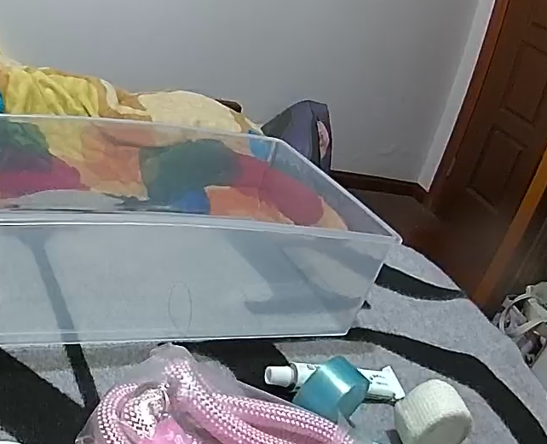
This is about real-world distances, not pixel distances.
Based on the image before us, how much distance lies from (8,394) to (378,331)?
0.24 meters

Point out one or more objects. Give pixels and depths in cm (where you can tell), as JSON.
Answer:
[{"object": "blue tape roll", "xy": [332, 385], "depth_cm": 23.1}, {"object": "clear plastic bin", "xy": [145, 287]}, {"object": "white gauze roll", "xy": [432, 419], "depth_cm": 23.7}]

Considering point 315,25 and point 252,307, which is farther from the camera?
point 315,25

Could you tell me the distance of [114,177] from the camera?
36.2cm

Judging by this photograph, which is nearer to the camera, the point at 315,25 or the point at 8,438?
the point at 8,438

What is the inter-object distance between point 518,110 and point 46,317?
2.37m

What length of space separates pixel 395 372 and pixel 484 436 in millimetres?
71

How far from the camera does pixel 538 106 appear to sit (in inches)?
81.04

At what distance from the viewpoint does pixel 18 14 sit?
1462mm

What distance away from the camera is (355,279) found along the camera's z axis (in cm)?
30.5

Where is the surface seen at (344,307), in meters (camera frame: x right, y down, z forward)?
(0.044, 0.049, 0.313)

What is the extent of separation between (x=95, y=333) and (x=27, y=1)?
1.59 metres

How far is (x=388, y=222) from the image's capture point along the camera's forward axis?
2.32 metres

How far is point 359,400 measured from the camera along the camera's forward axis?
24.5 centimetres

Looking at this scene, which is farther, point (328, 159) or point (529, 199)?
point (328, 159)

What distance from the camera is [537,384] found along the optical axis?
0.37 metres

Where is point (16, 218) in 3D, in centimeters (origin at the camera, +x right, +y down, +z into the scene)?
(-10.0, -0.4, 19.0)

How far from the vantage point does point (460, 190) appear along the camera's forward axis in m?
2.46
